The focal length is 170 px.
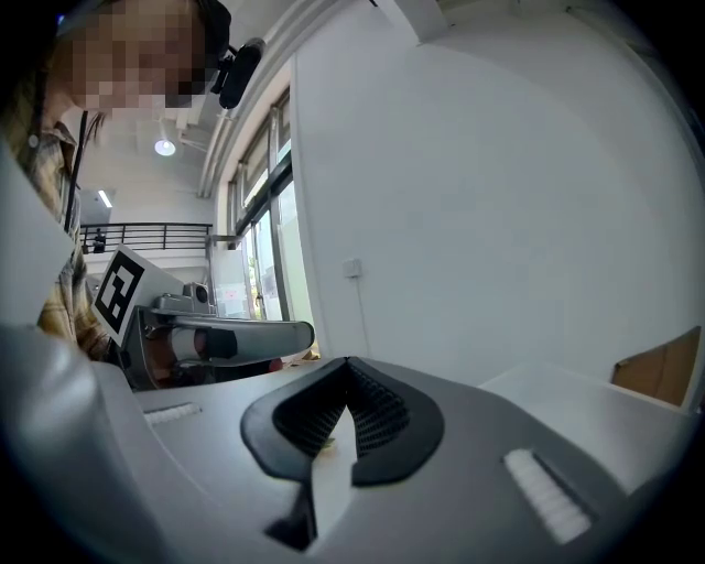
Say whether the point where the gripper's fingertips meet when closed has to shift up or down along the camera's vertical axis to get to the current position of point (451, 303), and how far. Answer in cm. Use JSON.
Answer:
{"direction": "down", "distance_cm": 3.8}

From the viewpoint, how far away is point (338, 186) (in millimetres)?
829

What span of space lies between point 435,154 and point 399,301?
23.50 inches

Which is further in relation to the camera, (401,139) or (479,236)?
(401,139)

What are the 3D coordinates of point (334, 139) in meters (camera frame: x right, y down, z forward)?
(-0.094, -0.817, 0.819)

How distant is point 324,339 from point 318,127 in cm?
140.3

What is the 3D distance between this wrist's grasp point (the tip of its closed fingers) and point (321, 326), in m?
0.923

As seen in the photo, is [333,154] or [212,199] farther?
[212,199]

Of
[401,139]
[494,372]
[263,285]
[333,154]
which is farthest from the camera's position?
[263,285]

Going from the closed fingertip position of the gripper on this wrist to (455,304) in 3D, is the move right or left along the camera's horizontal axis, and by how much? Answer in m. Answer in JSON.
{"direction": "right", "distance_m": 0.373}

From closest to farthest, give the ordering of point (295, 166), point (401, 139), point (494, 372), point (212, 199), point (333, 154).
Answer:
point (494, 372) < point (401, 139) < point (333, 154) < point (295, 166) < point (212, 199)

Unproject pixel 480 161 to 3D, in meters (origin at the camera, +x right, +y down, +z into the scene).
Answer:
(0.444, -0.396, 0.411)

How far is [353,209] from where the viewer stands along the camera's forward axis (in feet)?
2.564

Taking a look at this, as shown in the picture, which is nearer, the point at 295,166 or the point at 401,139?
the point at 401,139

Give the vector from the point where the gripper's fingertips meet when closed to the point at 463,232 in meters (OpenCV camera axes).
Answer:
(0.386, -0.203, 0.382)

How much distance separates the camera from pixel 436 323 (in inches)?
22.37

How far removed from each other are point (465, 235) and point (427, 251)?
143 mm

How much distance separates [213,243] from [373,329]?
3.201m

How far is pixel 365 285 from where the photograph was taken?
2.531 ft

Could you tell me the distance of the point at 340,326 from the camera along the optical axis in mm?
892

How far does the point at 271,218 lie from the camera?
1833 mm

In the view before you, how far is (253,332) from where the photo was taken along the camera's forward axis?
0.098 metres

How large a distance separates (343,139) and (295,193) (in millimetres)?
474

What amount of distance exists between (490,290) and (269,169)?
2.534m

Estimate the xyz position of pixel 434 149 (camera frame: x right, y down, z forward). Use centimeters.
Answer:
(32.3, -49.2, 50.6)

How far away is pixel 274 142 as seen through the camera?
74.94 inches

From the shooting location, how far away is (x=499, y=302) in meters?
0.425
